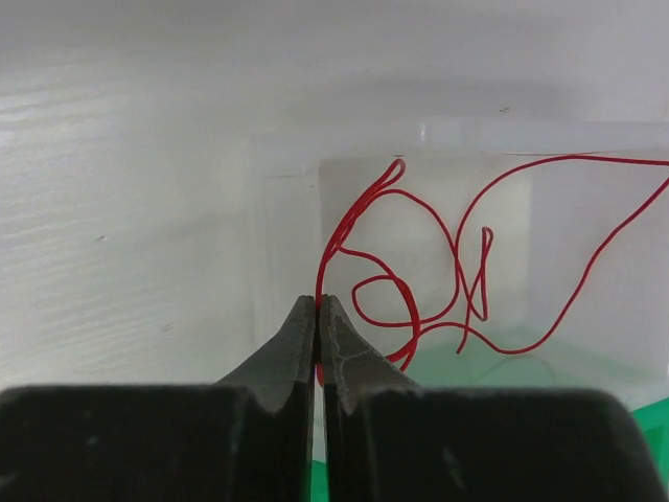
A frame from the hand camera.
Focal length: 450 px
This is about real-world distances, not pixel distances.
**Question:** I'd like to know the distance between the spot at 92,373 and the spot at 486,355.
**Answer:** 0.188 metres

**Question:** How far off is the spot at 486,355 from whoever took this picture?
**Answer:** 0.240 metres

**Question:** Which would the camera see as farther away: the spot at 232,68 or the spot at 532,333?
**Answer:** the spot at 532,333

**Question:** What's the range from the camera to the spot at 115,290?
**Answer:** 0.172 metres

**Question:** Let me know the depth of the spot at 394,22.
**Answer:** 0.206 metres

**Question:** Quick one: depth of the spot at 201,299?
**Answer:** 0.187 metres

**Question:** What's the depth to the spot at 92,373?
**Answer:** 0.173 metres

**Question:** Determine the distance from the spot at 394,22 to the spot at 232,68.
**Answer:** 0.080 metres

